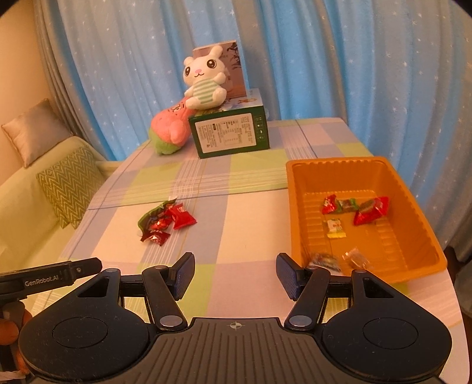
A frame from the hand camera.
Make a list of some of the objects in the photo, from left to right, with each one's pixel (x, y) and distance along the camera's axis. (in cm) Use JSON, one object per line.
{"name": "green patterned pillow", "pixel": [70, 185], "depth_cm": 104.6}
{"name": "green candy packet", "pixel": [144, 222], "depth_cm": 41.7}
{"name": "red candy packet", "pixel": [160, 237], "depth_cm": 40.6}
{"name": "pink plush toy", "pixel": [169, 130], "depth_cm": 63.5}
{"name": "red candy packet", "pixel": [181, 218], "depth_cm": 42.7}
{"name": "white plush toy", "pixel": [204, 75], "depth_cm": 52.0}
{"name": "green cardboard box", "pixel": [239, 125], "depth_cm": 56.2}
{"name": "red candy packet", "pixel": [330, 204], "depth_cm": 37.5}
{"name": "yellow candy packet", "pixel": [335, 231], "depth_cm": 33.6}
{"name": "green candy packet", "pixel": [350, 205], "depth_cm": 36.9}
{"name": "red candy packet", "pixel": [371, 210], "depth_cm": 32.1}
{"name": "orange plastic tray", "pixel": [401, 245], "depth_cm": 28.3}

